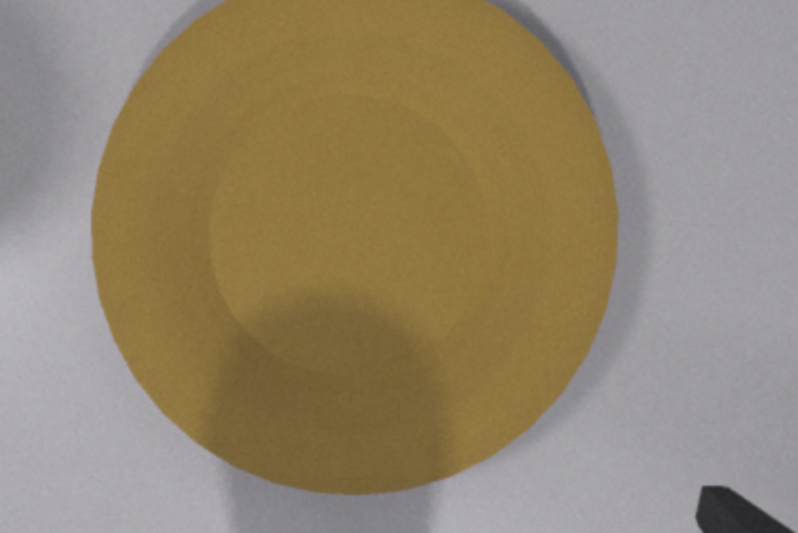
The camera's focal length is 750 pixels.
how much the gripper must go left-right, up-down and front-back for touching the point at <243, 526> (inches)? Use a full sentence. Relative to the jaws and in their own frame, the point at <243, 526> is 0.5 in left, 3.8 in down and 4.4 in forward.
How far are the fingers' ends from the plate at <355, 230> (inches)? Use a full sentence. From the fingertips, the distance to the plate comes to 5.3 in.
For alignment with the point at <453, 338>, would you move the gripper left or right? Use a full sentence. To bring the tool in line with the point at <453, 338>, nudge it right.
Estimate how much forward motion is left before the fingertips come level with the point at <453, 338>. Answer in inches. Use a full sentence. The point at <453, 338> lies ahead of the gripper tips, along the gripper axis, by 4.7 in.
